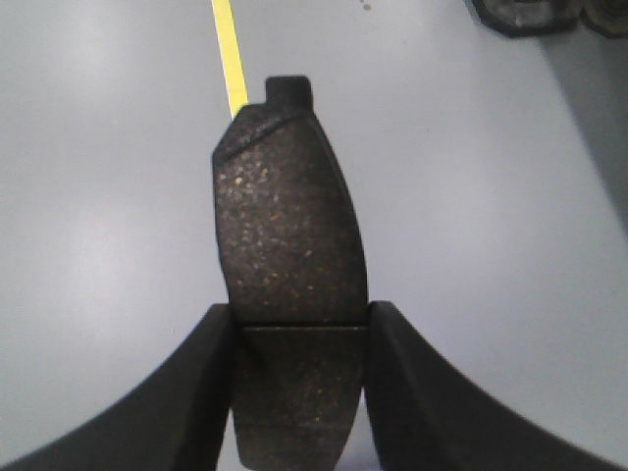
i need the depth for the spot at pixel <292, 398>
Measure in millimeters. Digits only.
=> 126
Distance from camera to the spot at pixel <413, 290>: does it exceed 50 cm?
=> Yes
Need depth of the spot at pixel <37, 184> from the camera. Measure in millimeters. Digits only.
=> 1151
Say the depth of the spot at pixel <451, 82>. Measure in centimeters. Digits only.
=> 143.9
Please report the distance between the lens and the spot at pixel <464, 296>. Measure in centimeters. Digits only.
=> 117.9
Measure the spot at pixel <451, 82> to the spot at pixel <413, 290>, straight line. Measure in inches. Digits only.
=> 25.8
